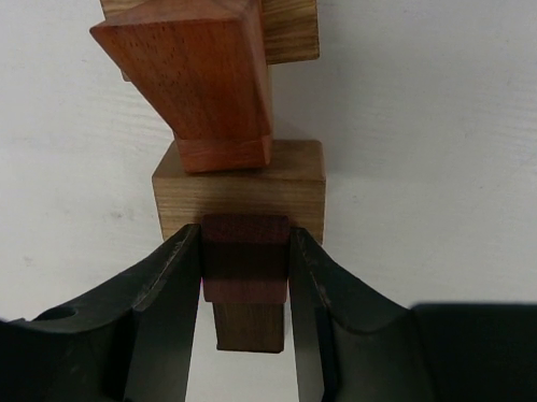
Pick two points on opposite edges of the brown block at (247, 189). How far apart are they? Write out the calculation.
Real size: about 5.8 cm
Endpoints: (154, 187), (324, 192)
Apparent size = sqrt((324 - 154)^2 + (192 - 187)^2) = 170 px
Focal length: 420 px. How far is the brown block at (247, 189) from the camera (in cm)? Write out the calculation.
Distance from the camera = focal length * real size / apparent size = 420 * 5.8 / 170 = 14.3 cm
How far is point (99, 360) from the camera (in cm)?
5.6
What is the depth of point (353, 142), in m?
0.162
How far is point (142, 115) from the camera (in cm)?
16.3
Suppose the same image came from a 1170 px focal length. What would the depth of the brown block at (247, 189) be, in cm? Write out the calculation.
Distance from the camera = focal length * real size / apparent size = 1170 * 5.8 / 170 = 39.9 cm
